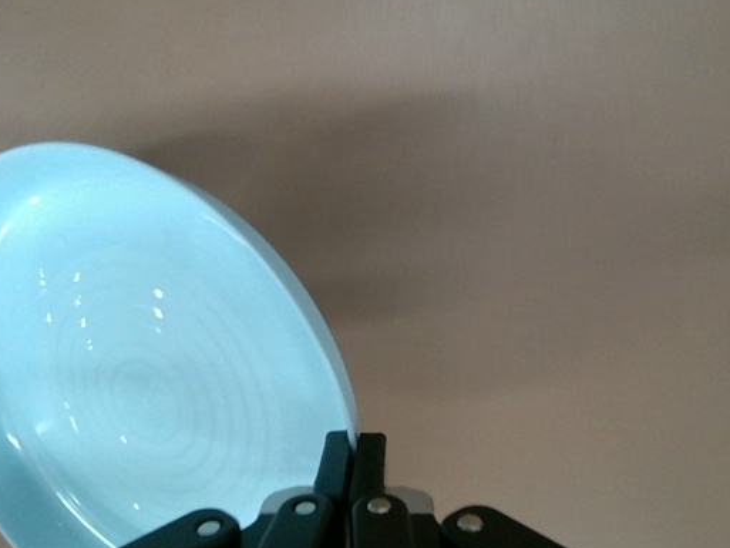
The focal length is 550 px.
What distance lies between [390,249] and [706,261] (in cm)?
19.4

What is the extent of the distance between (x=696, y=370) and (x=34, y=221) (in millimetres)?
376

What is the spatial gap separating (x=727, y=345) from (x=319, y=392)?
1.015 ft

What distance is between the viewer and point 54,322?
0.612 feet

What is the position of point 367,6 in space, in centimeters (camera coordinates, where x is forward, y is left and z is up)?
(28.6, -0.2, 14.1)

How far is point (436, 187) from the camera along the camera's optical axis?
317 millimetres

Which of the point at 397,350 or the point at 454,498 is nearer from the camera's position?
the point at 397,350

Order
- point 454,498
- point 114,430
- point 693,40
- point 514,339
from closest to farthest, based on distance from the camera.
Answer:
point 114,430 → point 693,40 → point 514,339 → point 454,498

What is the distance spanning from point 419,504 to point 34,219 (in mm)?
141

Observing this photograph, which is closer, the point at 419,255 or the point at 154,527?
the point at 154,527

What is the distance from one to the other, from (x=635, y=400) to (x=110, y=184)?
343mm

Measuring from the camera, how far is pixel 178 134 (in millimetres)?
314

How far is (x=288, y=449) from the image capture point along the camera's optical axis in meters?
0.173

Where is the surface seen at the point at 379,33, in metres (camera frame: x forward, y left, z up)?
(0.290, -0.008, 0.128)

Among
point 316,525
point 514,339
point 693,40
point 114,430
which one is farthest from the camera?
point 514,339

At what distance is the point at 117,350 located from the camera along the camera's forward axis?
7.20 inches

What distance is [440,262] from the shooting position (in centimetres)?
33.3

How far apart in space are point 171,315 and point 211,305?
1.5cm

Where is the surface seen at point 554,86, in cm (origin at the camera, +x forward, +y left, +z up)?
(29.5, -10.4, 10.3)

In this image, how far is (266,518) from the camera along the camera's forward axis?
12.1 centimetres

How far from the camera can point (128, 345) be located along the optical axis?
180 millimetres

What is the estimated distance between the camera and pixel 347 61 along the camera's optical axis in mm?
296

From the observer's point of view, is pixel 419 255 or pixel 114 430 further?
pixel 419 255
